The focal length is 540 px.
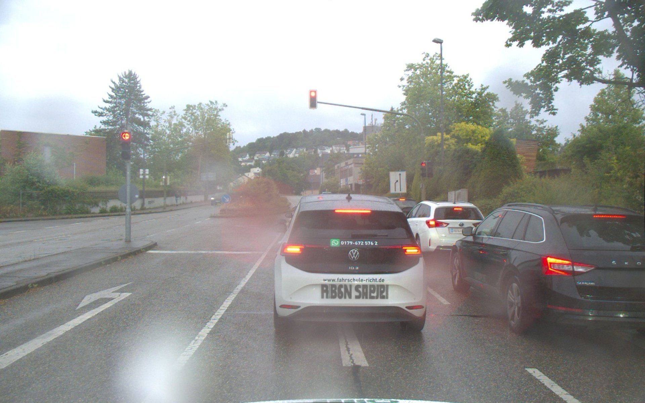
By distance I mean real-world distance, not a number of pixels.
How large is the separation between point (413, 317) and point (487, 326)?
1.29m

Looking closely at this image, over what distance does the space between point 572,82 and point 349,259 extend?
11991mm

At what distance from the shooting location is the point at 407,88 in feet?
194

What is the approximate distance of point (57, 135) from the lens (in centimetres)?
7525

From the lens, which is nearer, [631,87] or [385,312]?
[385,312]

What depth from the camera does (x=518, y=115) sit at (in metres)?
77.9

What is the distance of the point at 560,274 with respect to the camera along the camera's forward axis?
223 inches

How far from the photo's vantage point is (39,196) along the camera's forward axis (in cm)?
4053

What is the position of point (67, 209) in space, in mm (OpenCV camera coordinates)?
(-19877, 821, 41349)

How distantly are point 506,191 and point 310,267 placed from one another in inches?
702

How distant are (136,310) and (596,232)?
577cm

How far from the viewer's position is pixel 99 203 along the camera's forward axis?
144 feet

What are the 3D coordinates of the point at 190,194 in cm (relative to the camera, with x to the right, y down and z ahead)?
(-1777, -42, 7051)

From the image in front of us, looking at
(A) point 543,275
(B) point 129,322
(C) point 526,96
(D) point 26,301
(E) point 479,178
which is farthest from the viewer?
(E) point 479,178

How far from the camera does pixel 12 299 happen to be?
805cm

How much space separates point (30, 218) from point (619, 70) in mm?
37864

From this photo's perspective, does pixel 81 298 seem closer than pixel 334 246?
No

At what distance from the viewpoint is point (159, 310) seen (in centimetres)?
723

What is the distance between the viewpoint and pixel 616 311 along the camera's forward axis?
17.7 feet

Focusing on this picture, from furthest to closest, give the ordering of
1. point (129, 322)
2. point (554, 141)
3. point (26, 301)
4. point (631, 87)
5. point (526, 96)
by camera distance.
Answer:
1. point (554, 141)
2. point (526, 96)
3. point (631, 87)
4. point (26, 301)
5. point (129, 322)

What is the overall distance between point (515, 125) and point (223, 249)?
229 ft

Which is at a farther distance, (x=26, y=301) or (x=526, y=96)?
(x=526, y=96)

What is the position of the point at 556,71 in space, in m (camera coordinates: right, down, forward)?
(6.46, -3.42, 15.33)
